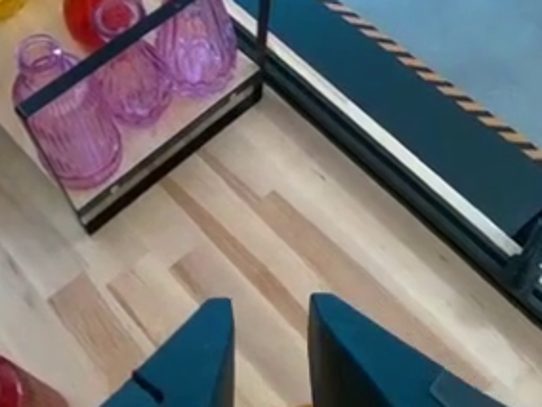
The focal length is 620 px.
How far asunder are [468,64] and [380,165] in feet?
4.159

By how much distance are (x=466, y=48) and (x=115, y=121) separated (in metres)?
1.424

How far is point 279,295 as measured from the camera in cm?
49.6

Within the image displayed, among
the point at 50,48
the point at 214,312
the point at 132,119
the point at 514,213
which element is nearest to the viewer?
the point at 214,312

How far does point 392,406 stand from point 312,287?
17.11 inches

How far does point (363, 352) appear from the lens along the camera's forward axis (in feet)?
0.269

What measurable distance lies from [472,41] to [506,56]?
3.80 inches

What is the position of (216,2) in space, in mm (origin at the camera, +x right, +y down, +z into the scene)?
(-42, -148, 460)

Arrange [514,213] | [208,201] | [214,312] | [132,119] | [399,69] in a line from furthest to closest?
[399,69] → [514,213] → [208,201] → [132,119] → [214,312]

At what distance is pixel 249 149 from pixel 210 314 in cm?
46.1

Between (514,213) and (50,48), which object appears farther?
(514,213)

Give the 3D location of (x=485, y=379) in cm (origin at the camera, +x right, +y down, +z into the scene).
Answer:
(15.9, 13.1, 47.6)

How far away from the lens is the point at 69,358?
46.3 cm

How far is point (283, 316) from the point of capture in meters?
0.488

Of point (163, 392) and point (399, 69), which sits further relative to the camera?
point (399, 69)

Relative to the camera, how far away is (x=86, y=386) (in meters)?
0.455

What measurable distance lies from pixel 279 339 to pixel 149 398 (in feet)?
1.386

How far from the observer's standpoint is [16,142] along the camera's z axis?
49.3cm

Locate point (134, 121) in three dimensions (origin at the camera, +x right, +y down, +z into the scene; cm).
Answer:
(-11.0, -6.6, 49.1)

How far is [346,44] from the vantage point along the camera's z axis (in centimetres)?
166.9

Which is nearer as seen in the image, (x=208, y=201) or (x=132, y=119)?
(x=132, y=119)

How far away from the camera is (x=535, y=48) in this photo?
5.631ft

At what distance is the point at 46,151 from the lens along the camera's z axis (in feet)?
1.391
